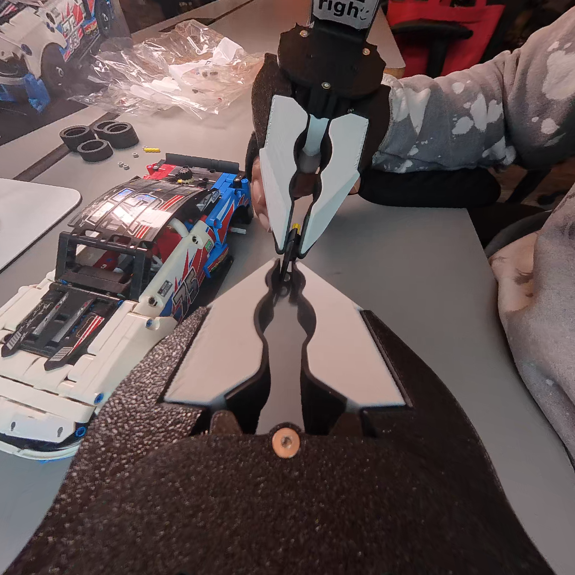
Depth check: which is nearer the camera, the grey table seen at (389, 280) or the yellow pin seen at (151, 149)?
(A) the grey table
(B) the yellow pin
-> A
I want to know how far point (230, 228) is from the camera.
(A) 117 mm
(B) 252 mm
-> B
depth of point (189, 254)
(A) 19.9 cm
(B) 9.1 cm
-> A
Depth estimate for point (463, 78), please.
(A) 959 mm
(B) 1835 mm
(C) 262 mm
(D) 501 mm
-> C
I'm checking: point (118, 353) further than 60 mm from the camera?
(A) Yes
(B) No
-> A
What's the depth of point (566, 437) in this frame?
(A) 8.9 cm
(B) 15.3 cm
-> B
